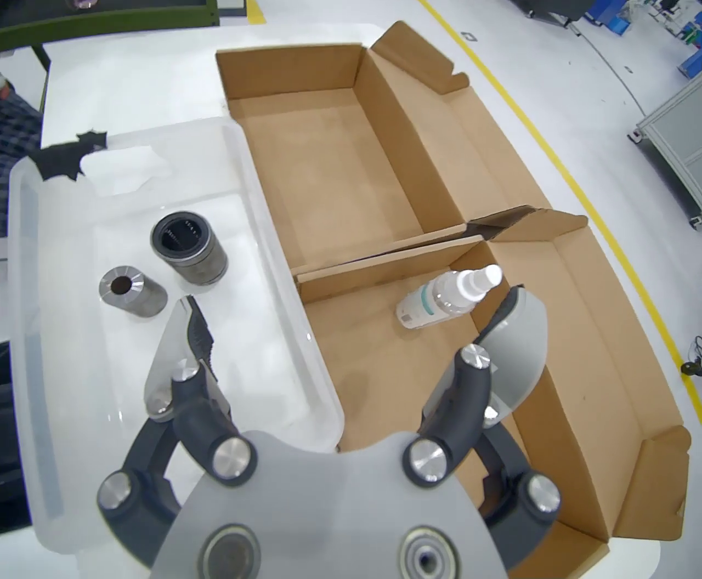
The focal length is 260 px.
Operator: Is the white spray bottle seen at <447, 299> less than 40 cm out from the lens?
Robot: Yes
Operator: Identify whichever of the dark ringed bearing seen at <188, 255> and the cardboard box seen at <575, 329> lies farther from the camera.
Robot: cardboard box
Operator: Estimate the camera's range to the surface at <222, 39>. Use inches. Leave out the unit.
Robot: 16.7
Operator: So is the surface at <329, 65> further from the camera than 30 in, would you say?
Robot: No
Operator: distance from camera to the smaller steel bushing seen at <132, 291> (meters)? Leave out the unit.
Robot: 0.226
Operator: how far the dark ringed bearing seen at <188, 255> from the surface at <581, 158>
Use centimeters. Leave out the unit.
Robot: 235.3
